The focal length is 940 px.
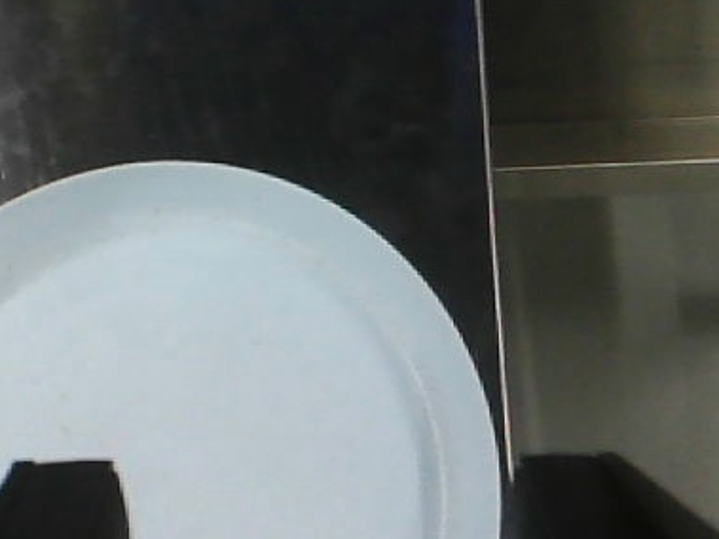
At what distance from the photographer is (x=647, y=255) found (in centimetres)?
110.6

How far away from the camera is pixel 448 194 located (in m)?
0.29

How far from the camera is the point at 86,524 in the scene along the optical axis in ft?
0.31

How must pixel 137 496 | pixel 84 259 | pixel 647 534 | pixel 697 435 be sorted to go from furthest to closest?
pixel 697 435 → pixel 84 259 → pixel 137 496 → pixel 647 534

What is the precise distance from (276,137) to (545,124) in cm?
48.7

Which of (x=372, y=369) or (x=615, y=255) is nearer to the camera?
(x=372, y=369)

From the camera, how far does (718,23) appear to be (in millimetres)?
788

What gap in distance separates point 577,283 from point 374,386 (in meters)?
0.87

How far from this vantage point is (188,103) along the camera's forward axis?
308 mm

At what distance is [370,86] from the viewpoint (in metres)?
0.31

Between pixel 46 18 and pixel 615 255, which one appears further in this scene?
pixel 615 255

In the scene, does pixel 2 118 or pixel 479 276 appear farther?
pixel 2 118

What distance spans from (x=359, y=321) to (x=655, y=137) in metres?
0.53

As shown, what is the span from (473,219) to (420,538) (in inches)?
3.75

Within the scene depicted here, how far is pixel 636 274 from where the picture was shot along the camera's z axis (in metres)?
1.10

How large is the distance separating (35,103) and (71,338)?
0.282 feet

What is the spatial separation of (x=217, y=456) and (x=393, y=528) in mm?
52

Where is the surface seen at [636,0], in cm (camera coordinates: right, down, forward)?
(22.6, -22.1, 80.2)

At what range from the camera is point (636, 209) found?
3.712 feet

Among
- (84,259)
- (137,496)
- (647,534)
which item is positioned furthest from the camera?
(84,259)

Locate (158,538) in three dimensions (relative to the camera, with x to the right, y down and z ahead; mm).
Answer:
(-54, 73, 255)

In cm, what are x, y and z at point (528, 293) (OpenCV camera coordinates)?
(19.1, 2.7, 109.8)

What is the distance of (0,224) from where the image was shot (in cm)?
27.2
